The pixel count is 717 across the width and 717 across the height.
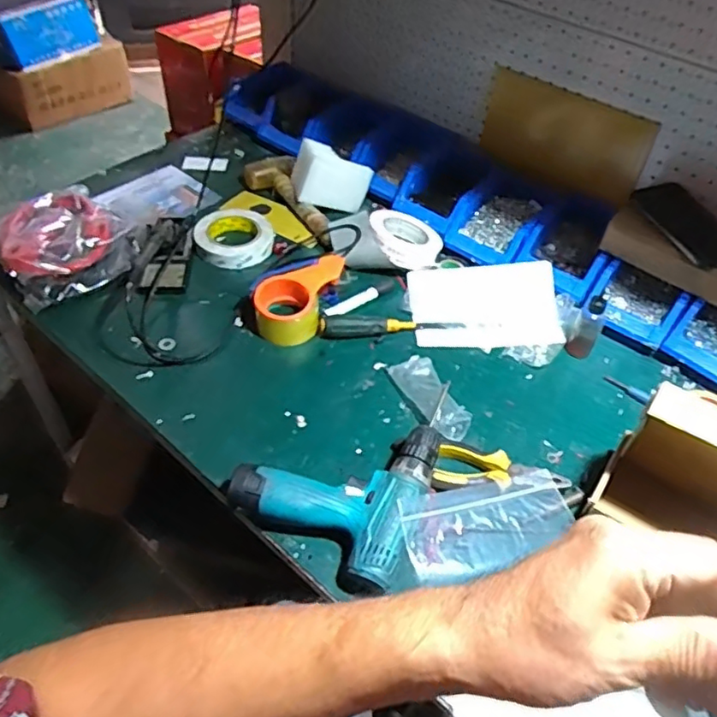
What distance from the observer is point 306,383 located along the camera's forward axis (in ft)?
2.585

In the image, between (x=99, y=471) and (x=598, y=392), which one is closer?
(x=598, y=392)

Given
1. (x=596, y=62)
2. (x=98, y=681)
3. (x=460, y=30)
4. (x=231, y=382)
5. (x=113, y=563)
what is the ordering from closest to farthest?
(x=98, y=681)
(x=231, y=382)
(x=596, y=62)
(x=460, y=30)
(x=113, y=563)

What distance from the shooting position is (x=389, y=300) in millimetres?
911

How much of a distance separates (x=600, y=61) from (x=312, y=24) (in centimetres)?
53.4

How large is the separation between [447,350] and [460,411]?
5.71 inches

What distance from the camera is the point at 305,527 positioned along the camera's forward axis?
2.056 feet

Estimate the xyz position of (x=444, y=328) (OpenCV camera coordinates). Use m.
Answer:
(0.123, -0.044, 0.869)

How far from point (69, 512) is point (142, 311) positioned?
700 millimetres

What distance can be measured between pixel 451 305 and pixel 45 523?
101.4 cm

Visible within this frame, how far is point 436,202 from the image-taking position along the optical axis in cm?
101.8

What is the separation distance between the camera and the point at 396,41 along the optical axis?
108.6 cm

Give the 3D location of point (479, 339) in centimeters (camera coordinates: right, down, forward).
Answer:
(17.1, -2.7, 85.8)

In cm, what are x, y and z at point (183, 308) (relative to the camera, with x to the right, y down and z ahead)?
(-26.1, -7.5, 90.4)

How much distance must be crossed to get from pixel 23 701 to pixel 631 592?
0.923 ft

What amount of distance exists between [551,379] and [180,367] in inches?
19.46

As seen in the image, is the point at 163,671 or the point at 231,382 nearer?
the point at 163,671

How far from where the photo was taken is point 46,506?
1.334 metres

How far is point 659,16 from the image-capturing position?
0.787 metres

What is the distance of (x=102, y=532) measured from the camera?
4.222 ft

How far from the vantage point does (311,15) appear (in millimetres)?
1105

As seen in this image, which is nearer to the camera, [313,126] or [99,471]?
[99,471]

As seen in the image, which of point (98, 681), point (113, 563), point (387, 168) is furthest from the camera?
point (113, 563)
